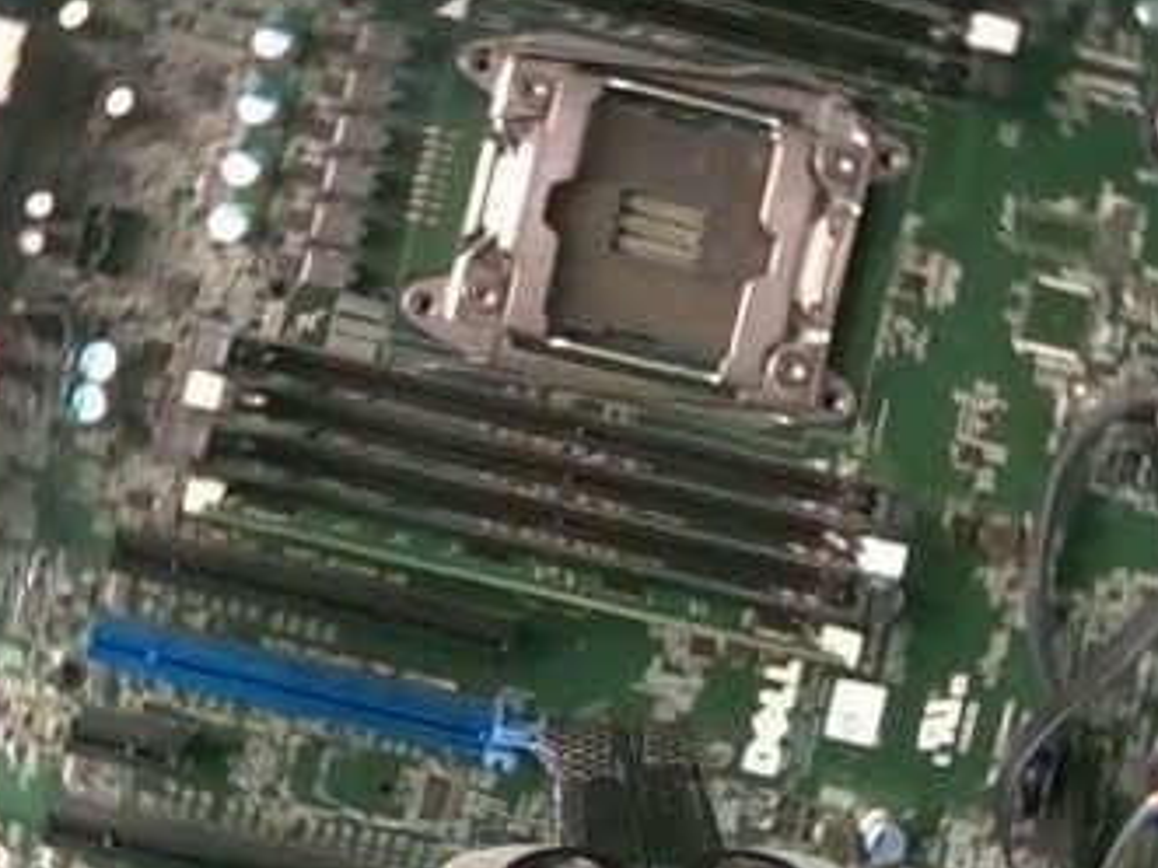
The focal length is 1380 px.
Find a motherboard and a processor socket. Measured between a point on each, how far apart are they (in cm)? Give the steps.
Motherboard: pixel (575, 239), depth ≈ 30.9 cm
Processor socket: pixel (659, 229), depth ≈ 31.1 cm
Difference in the image plane ≈ 1.9 cm
Depth difference = 31.1 − 30.9 = 0.2 cm
Straight-line distance = √(difference in the image plane² + depth difference²) = √(1.9² + 0.2²) = 1.9 cm
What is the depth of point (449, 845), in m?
0.309
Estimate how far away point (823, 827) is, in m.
0.310
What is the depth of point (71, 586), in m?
0.310
